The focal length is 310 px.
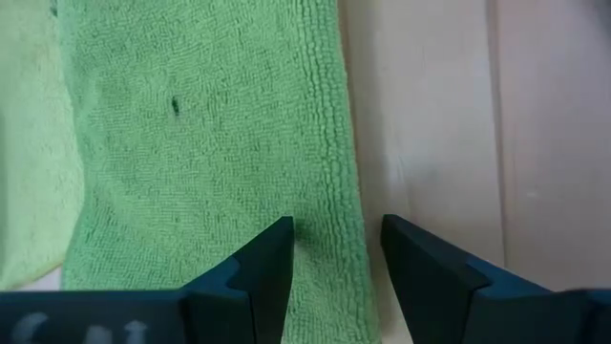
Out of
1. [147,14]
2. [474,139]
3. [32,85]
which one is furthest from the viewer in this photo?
[32,85]

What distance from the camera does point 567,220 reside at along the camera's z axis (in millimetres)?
85

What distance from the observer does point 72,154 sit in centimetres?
19.0

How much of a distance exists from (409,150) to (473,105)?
0.91 inches

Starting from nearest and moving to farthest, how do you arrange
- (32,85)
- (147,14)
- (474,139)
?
1. (474,139)
2. (147,14)
3. (32,85)

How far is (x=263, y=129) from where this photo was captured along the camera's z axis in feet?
0.398

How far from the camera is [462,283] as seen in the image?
0.198ft

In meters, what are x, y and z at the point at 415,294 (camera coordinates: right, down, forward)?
(0.028, 0.031, 0.080)

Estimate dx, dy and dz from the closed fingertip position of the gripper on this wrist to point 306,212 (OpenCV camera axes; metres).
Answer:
(-0.011, -0.006, 0.002)

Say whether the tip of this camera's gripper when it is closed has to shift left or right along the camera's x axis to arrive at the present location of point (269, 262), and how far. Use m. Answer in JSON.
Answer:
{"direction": "left", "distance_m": 0.019}

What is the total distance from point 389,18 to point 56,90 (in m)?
0.208

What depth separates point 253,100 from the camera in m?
0.123

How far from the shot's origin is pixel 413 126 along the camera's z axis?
0.336 feet

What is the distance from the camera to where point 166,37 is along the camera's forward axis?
0.458 ft

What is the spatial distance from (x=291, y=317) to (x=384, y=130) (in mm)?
78

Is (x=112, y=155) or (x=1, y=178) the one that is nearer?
(x=112, y=155)

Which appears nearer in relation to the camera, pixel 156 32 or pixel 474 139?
pixel 474 139

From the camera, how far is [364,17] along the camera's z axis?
10.8cm

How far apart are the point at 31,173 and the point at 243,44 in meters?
0.194

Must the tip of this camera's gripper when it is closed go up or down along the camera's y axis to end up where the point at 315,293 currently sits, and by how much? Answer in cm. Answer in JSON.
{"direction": "down", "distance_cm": 2.4}

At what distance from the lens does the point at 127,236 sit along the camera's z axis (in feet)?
0.525

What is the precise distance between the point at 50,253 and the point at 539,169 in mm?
275

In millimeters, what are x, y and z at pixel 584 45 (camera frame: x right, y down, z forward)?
(74, -35, 82)

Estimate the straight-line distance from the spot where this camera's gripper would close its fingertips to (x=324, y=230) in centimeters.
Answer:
0.5

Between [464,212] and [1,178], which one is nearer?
[464,212]

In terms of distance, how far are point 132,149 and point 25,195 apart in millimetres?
127

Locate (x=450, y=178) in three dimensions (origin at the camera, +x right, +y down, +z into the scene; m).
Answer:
(0.045, 0.001, 0.098)
